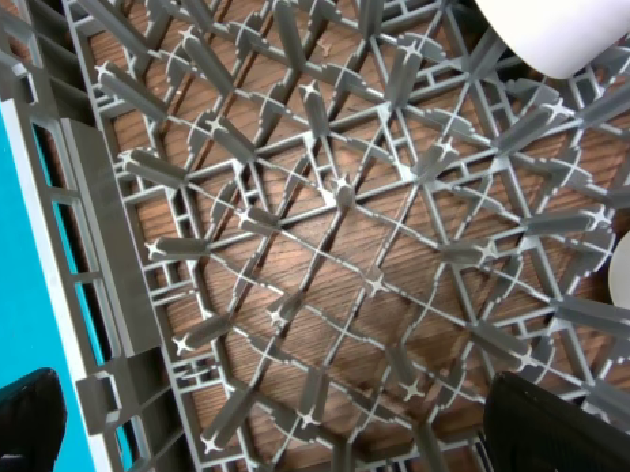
### Please identify which of the spot at (29, 57) and the spot at (504, 18) is nearest the camera.
the spot at (504, 18)

### Estimate how far from the lens the spot at (206, 249) is. (in centimetres)
~30.4 cm

### How do the spot at (37, 188) and the spot at (464, 414) compare, which is closer to the camera?
the spot at (37, 188)

### What's the camera's distance to the spot at (238, 34)? (in centimetres)
~29.6 cm

